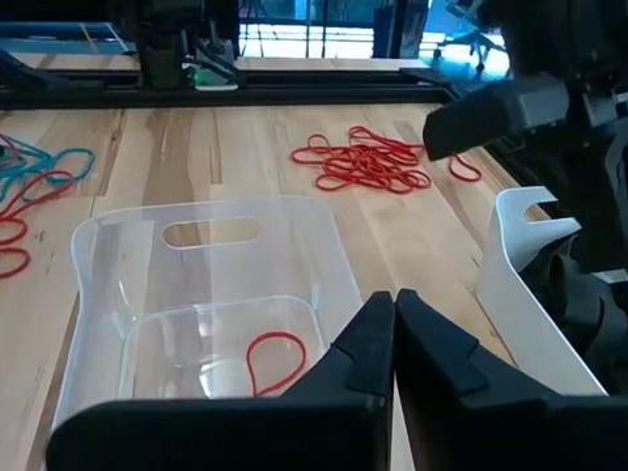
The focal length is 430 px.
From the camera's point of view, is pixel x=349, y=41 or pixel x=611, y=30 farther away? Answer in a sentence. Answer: Pixel x=349, y=41 is the more distant one.
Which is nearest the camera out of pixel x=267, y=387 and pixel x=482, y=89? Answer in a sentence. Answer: Pixel x=482, y=89 is nearer the lens.
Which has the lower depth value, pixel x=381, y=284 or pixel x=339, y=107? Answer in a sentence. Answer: Pixel x=381, y=284 is nearer.
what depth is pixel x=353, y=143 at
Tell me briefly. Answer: Estimated at 19.1 inches.
